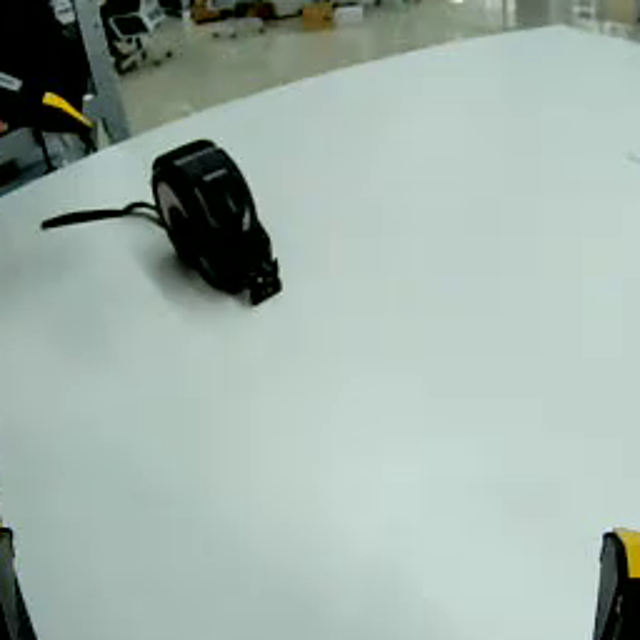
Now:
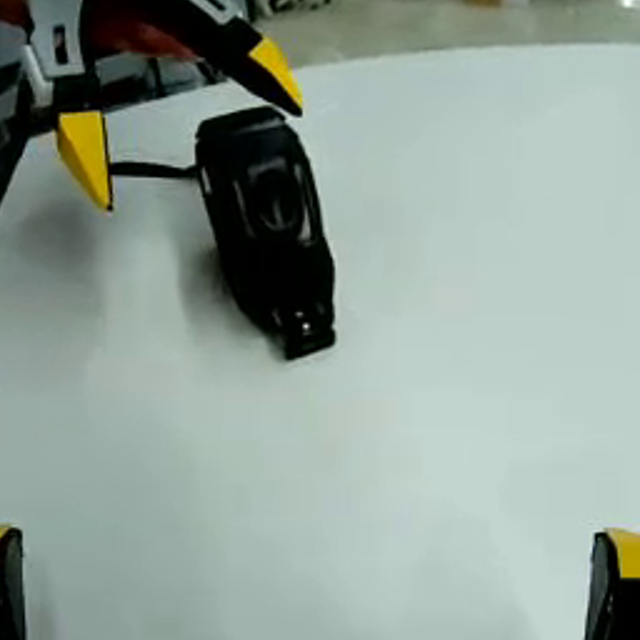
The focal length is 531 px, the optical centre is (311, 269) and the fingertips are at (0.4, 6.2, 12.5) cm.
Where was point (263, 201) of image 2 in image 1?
[219, 197]
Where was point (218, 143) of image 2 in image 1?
[174, 169]
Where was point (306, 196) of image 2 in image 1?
[244, 191]
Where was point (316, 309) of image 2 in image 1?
[264, 267]
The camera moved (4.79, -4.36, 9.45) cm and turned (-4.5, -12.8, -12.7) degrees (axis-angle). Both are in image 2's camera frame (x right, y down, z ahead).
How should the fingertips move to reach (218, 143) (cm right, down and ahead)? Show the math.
Same point in image 1: (174, 169)
Lens distortion: small
Corrected for the turn = (174, 169) rotated by (4.5, 12.8, 12.7) degrees = (323, 114)
Disparity in x = 323 - 218 = 105 px
Pixels from centre = 323 - 311 = 12 px
Depth = (focal length · move right - pixels from centre · move ahead) / disparity = (531 · 4.79 - 12 · 9.45) / 105 = (2543.49 - 113.4) / 105 = 2430.09 / 105 = 23.1 cm
Right of the camera ≈ -4.2 cm
Down from the camera ≈ -5.6 cm
Offset = (right, down, depth) - fingertips = (-4.2, -5.6, 23.1) - (0.4, 6.2, 12.5) = (-4.6, -11.8, 10.6) cm
Between the fingers? no
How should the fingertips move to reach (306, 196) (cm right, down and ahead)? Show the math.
Same point in image 1: (244, 191)
Lens distortion: small
Corrected for the turn = (244, 191) rotated by (4.5, 12.8, 12.7) degrees = (386, 148)
Disparity in x = 386 - 306 = 80 px
Pixels from centre = 386 - 311 = 75 px
Depth = (focal length · move right - pixels from centre · move ahead) / disparity = (531 · 4.79 - 75 · 9.45) / 80 = (2543.49 - 708.75) / 80 = 1834.74 / 80 = 22.9 cm
Right of the camera = (x - centre x) · depth / focal length = (306 - 311) · 22.9 / 531 = -0.2 cm
Down from the camera = (y - centre y) · depth / focal length = (196 - 269) · 22.9 / 531 = -3.1 cm
Offset = (right, down, depth) - fingertips = (-0.2, -3.1, 22.9) - (0.4, 6.2, 12.5) = (-0.6, -9.3, 10.4) cm
Between the fingers? no
